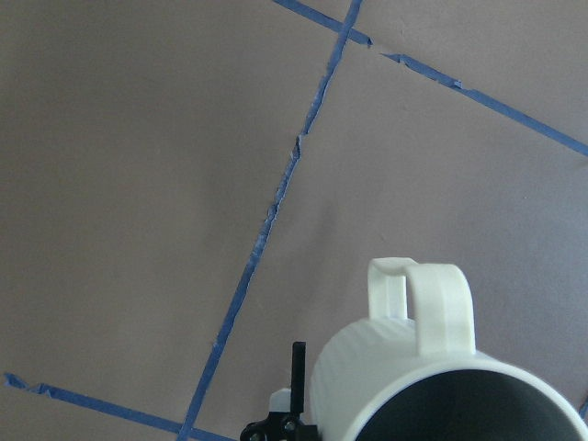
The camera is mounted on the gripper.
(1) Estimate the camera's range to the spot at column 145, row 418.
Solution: About 382 millimeters.
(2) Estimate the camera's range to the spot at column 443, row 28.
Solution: About 411 millimeters.
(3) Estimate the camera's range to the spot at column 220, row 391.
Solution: About 393 millimeters.
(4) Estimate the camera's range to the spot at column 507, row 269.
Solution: About 436 millimeters.
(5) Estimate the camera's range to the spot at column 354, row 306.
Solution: About 411 millimeters.
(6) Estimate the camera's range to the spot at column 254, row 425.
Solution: About 200 millimeters.
